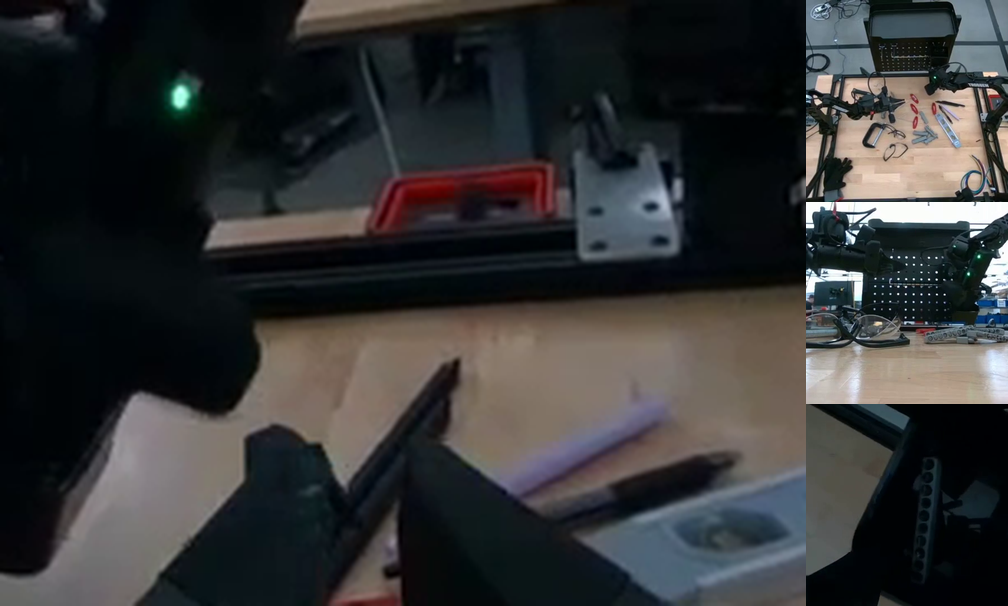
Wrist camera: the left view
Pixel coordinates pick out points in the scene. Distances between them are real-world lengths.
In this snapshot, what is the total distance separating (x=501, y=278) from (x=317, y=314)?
0.105 metres

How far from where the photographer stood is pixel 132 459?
48.4cm

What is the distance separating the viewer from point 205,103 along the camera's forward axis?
11.62 inches

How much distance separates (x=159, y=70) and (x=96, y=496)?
0.237 m

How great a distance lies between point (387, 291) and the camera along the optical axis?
596mm

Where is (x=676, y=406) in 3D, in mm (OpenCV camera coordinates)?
(112, 44, 468)

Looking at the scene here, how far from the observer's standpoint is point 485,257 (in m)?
0.607

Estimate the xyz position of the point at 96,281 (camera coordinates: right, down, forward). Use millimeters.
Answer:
(-74, -5, 251)

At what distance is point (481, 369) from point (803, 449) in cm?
14.9

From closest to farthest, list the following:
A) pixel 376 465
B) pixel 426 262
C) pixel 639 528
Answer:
pixel 639 528
pixel 376 465
pixel 426 262

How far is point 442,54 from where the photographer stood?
10.438 feet

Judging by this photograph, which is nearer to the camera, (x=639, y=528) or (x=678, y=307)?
(x=639, y=528)

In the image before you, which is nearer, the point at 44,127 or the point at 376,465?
the point at 44,127

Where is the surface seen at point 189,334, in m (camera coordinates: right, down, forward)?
(-0.053, 0.008, 0.258)

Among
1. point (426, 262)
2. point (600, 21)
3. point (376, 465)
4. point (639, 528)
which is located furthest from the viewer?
point (600, 21)

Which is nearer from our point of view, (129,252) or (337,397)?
(129,252)

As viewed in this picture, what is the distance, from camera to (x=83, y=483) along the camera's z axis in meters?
0.345

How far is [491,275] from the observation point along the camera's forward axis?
1.917 ft

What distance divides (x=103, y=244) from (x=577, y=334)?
0.316 metres

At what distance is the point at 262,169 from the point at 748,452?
2177 mm

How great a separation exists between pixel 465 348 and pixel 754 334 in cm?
13.4

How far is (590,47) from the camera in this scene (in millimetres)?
2110

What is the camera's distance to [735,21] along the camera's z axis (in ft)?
1.628
